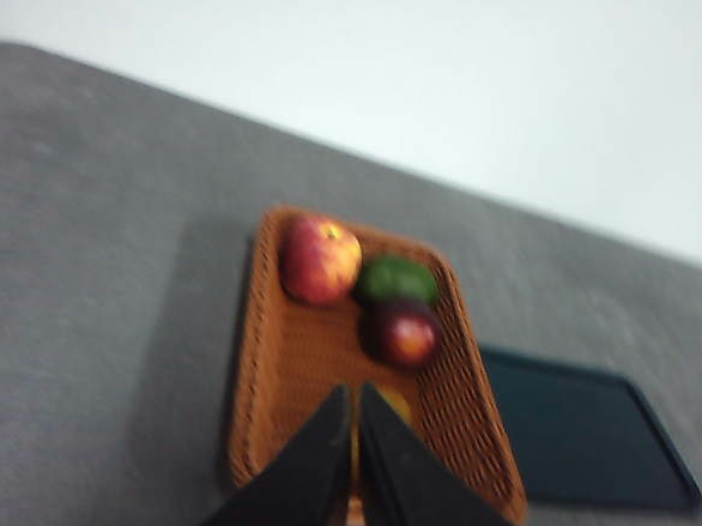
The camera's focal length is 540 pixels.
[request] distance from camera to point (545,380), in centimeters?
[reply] 55.8 cm
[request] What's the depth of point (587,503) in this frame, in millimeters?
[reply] 453 mm
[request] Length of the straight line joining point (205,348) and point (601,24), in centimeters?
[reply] 65.1 cm
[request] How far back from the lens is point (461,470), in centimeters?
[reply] 39.4 cm
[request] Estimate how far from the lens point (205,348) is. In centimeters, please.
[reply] 42.4 cm
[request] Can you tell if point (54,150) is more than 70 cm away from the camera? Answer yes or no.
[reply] no
